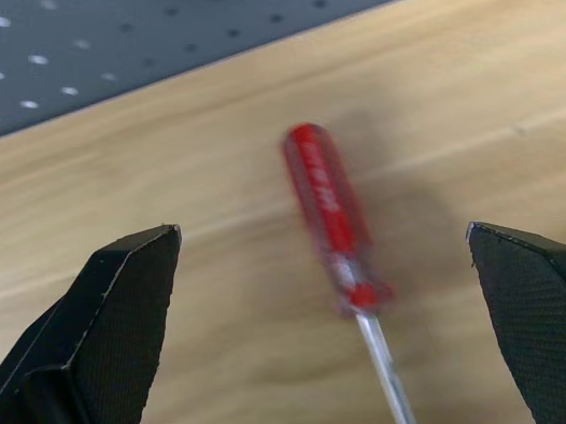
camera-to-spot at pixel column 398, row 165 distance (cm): 18.0
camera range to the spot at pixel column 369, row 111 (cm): 19.7
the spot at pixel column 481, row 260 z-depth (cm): 9.9
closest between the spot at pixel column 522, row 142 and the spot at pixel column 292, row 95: spot at pixel column 522, row 142
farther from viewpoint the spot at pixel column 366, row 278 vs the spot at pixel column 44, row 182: spot at pixel column 44, row 182
